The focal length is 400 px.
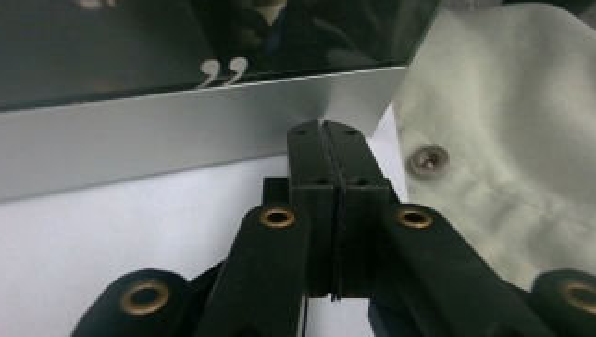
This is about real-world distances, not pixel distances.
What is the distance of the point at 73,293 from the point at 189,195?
0.118 ft

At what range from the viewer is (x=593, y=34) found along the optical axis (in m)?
0.178

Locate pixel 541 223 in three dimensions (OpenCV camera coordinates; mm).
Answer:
(91, 20, 150)

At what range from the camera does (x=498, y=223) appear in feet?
0.510

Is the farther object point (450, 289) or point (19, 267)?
point (19, 267)

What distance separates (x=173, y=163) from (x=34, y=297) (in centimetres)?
4.5

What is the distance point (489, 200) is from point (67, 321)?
150 millimetres

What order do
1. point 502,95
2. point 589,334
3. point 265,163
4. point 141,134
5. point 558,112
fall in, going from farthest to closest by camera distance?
point 502,95
point 558,112
point 265,163
point 141,134
point 589,334

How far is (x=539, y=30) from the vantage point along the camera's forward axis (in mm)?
196

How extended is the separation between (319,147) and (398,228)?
31 millimetres

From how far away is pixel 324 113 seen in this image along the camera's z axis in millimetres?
110

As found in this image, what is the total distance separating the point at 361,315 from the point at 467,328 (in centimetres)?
5.6

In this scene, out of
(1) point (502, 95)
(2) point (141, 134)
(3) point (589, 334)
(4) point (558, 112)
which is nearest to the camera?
(3) point (589, 334)

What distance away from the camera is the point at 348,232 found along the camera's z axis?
0.080 metres

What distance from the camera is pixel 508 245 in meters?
0.150

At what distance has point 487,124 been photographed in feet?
0.594

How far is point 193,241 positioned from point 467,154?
0.411ft

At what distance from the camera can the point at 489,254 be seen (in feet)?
0.489

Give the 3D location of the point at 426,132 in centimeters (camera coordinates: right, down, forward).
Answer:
(5.7, -1.6, 17.8)

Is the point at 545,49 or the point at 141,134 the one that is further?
the point at 545,49

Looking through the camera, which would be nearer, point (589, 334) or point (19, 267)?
point (589, 334)

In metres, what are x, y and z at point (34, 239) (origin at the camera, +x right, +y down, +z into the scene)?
(-0.066, 0.018, 0.099)

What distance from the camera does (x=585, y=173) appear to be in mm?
148
